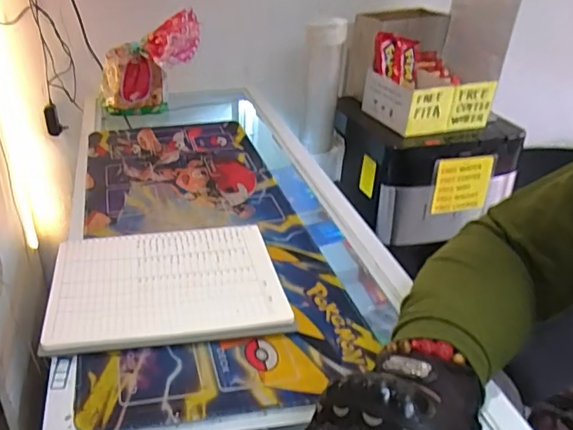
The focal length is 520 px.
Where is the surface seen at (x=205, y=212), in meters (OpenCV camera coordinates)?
(-0.117, -0.004, 0.734)

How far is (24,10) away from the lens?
924 millimetres

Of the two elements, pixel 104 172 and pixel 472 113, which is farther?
pixel 472 113

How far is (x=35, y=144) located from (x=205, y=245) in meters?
0.641

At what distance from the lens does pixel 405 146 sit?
1.083 m

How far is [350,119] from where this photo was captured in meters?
1.231

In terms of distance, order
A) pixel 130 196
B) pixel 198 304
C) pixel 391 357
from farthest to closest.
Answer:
pixel 130 196 > pixel 198 304 > pixel 391 357

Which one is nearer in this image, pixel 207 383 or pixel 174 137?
pixel 207 383

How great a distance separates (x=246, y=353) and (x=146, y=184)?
1.221 ft

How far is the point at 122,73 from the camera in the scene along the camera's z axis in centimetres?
94.9

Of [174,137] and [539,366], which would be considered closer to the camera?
[539,366]

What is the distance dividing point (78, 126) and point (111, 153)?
0.310 m

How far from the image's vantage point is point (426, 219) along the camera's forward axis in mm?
1124

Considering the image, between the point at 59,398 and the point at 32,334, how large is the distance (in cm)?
74.2

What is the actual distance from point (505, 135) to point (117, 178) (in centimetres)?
76.7

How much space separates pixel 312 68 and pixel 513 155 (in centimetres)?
43.3

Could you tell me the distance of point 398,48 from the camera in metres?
1.135

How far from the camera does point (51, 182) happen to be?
1147 mm

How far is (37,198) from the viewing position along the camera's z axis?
3.714 feet

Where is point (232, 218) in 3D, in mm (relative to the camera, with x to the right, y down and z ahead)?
(-77, 5, 719)

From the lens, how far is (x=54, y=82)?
3.398 ft

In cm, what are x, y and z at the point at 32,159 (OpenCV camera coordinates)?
(-56.3, -12.4, 107.1)

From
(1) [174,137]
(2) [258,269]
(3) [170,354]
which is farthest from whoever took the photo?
(1) [174,137]
